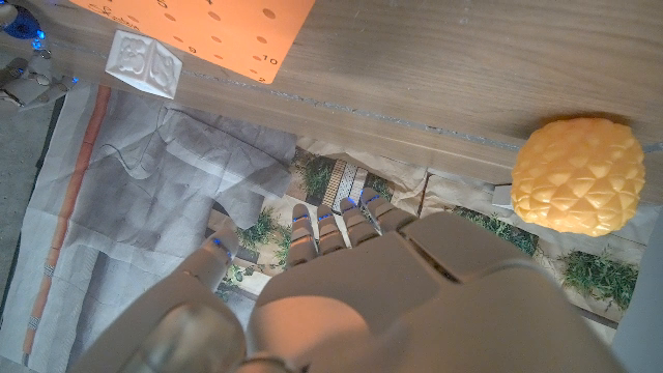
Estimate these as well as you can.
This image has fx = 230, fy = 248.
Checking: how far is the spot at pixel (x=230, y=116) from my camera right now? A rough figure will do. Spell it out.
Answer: sixty-two centimetres
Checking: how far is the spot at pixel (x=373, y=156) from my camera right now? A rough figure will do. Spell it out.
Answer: fifty-nine centimetres
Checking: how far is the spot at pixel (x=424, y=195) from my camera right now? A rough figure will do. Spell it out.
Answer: fifty-eight centimetres
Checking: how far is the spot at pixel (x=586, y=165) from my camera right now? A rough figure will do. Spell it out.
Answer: eighteen centimetres
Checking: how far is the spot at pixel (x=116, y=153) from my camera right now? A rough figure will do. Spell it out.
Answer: sixty-nine centimetres
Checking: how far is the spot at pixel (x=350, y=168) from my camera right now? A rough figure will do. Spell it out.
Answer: fifty-nine centimetres
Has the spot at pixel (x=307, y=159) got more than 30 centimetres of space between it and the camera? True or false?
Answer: true
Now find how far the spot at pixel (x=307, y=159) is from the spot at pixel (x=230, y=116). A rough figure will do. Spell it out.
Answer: twenty-three centimetres
